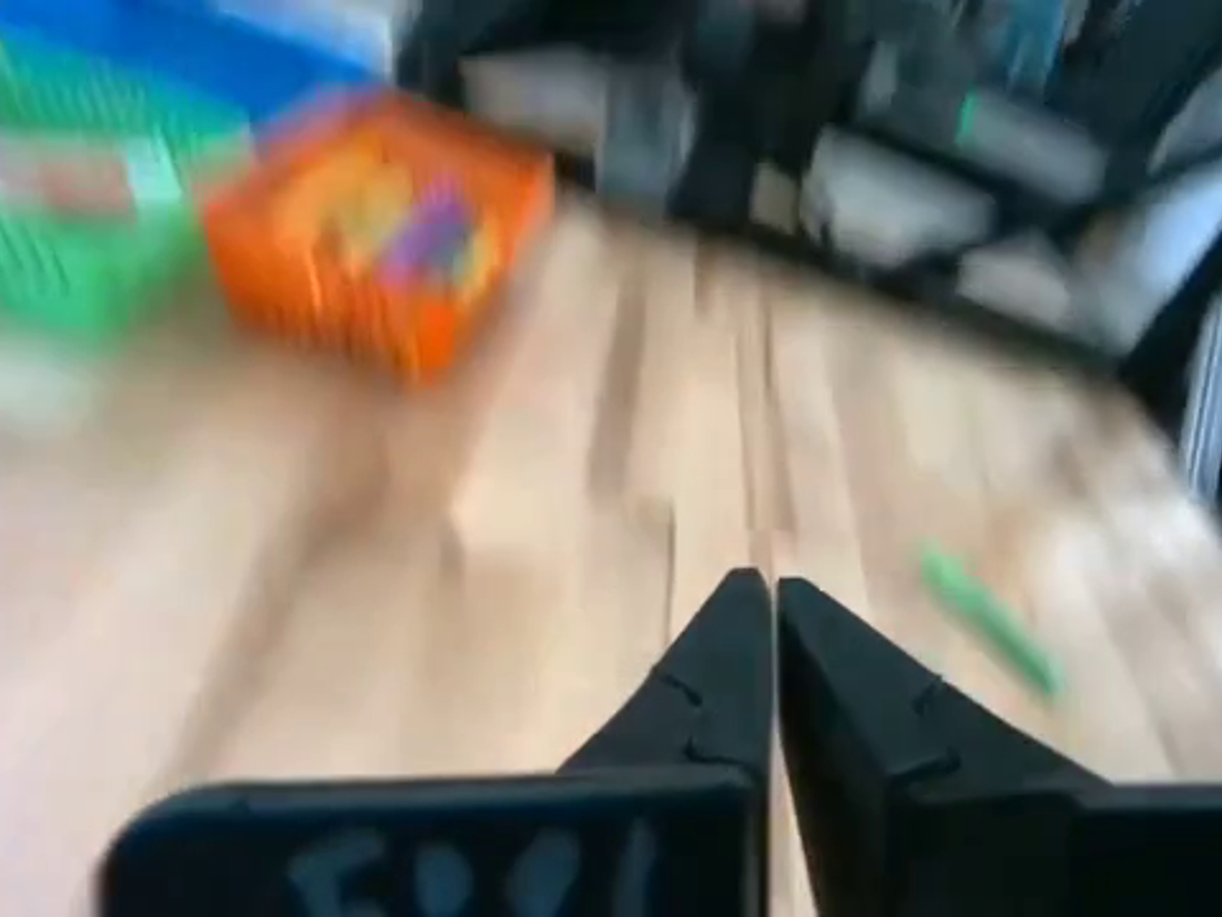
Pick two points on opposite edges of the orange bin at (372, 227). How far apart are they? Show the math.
Real span ≈ 11.2 cm
Opposite edges: (240, 175), (504, 277)
Apparent span = √((504 - 240)² + (277 - 175)²) = 283 px
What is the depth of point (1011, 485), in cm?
47.7
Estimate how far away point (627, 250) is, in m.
0.527
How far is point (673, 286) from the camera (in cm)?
51.3
